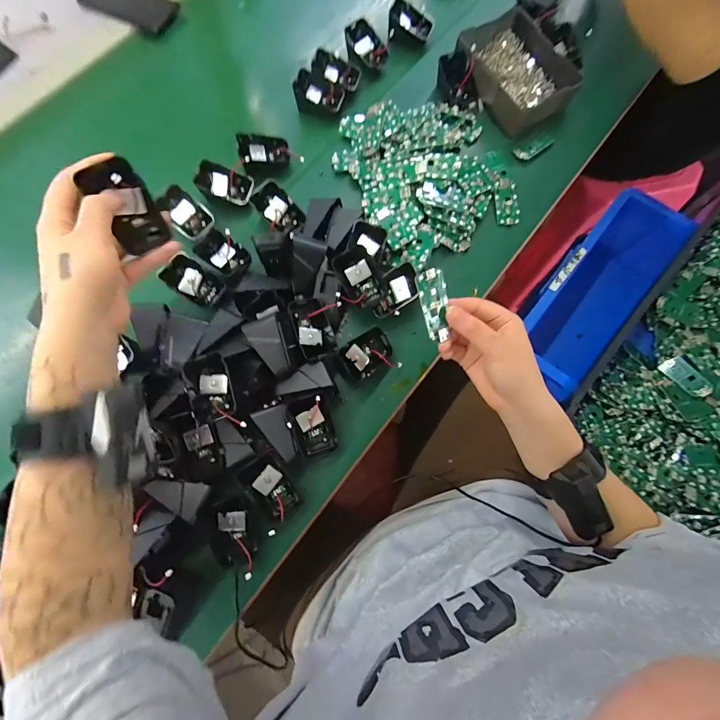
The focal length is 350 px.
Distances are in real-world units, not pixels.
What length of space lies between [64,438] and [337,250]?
12.16 inches

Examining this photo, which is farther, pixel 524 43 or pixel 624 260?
pixel 624 260

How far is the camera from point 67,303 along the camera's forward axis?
24.0 cm

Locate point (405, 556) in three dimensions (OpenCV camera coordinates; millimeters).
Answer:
(52, 227, 404)

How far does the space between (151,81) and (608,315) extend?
86.4 centimetres

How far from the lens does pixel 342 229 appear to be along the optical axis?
0.42 meters

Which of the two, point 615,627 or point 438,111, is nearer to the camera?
point 615,627

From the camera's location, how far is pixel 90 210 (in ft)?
0.87

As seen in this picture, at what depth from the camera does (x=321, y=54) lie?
0.52 meters

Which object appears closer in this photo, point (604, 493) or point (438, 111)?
point (604, 493)

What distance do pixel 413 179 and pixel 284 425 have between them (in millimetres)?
350

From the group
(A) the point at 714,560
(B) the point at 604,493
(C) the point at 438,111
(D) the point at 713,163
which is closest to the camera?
(A) the point at 714,560

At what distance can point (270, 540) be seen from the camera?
0.37m

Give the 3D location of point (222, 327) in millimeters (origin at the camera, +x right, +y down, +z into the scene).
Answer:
(-154, -37, 391)

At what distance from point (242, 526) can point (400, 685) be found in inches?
8.25

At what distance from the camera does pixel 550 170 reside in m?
0.50

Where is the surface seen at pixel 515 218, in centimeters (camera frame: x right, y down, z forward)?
(21.1, -19.2, 47.5)

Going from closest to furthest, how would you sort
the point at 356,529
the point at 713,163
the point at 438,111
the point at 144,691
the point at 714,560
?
the point at 144,691
the point at 714,560
the point at 438,111
the point at 356,529
the point at 713,163

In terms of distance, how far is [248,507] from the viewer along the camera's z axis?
36.0 cm

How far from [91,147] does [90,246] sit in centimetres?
45.9

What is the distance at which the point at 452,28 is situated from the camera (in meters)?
0.58

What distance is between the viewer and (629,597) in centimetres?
21.9

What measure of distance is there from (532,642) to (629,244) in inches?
29.28
